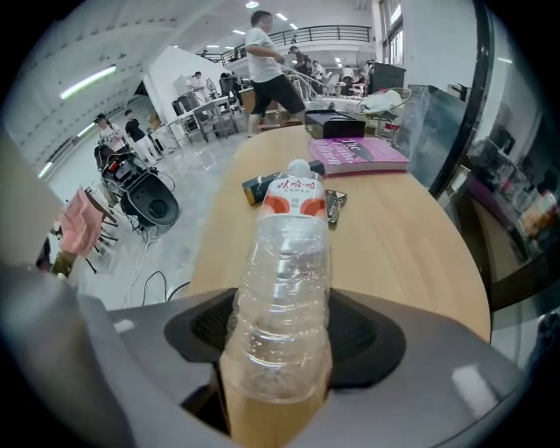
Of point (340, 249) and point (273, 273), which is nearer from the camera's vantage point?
point (273, 273)

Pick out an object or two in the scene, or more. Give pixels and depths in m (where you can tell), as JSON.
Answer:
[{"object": "bottle", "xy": [284, 290]}, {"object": "book", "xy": [354, 152], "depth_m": 0.280}, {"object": "bench", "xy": [393, 255], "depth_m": 0.157}]

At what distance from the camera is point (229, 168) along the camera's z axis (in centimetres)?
37.7

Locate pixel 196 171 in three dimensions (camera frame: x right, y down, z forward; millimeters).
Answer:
(-1141, -728, 1554)

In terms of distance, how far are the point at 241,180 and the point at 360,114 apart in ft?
4.135

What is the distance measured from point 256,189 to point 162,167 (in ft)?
11.142

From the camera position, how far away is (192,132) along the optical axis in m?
2.677

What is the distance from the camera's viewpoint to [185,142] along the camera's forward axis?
2.949 metres

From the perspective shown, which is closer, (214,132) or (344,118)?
(344,118)

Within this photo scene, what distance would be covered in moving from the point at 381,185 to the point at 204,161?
217.9cm

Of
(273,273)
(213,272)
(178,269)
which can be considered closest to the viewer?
(273,273)

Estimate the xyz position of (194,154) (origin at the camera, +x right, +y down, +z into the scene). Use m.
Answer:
(-1.639, -1.344, 2.102)

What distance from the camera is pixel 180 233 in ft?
2.909

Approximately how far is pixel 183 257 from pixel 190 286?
2.550 ft

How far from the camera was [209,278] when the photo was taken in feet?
0.585

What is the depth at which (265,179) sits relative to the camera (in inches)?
9.27

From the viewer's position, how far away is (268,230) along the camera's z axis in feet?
0.305

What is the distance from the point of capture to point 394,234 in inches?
6.89
